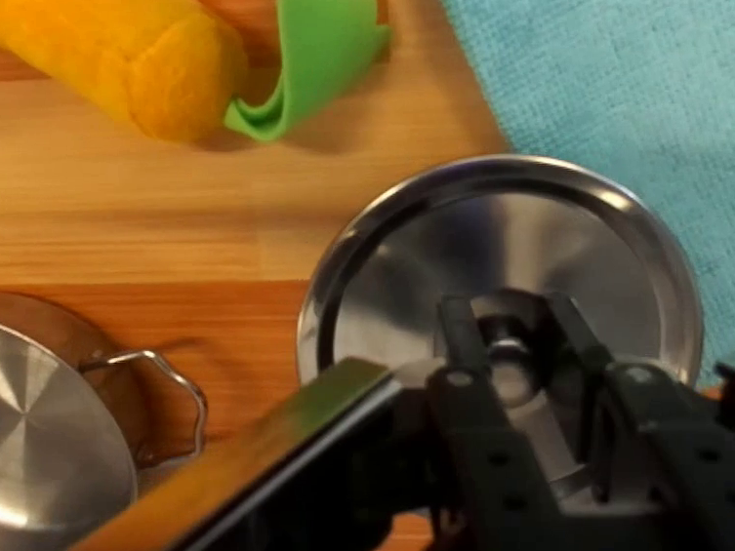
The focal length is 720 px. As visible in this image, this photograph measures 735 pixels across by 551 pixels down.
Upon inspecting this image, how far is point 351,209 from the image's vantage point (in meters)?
0.205

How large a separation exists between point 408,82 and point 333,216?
4.3cm

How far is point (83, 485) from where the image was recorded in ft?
0.761

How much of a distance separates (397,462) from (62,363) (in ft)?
0.397

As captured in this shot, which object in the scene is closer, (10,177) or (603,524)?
(603,524)

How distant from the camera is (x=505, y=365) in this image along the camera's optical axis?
162mm

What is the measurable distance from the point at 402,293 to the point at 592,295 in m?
0.047

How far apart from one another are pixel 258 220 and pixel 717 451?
5.69 inches

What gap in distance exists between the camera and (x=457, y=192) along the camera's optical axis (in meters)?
0.170

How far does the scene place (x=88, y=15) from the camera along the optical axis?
16.1 centimetres

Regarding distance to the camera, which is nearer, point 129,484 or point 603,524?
point 603,524

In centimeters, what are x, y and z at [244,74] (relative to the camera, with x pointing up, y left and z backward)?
(5.2, 3.2, -18.7)

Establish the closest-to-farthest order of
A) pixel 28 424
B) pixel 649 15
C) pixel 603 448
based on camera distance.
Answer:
1. pixel 603 448
2. pixel 649 15
3. pixel 28 424

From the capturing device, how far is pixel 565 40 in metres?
0.166

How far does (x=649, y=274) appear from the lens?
17.2 cm

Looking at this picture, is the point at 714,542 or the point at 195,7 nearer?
the point at 714,542

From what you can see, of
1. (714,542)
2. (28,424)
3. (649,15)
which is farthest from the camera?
(28,424)

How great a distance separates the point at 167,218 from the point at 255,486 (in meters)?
0.130

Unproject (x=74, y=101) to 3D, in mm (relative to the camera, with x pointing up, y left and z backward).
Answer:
(49, 83, -205)

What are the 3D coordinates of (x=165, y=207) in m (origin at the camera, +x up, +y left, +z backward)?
(0.020, 0.059, -0.211)

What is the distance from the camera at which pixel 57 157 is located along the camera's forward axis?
0.695 ft

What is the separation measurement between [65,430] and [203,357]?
4.9cm

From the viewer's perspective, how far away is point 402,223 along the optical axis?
6.83 inches
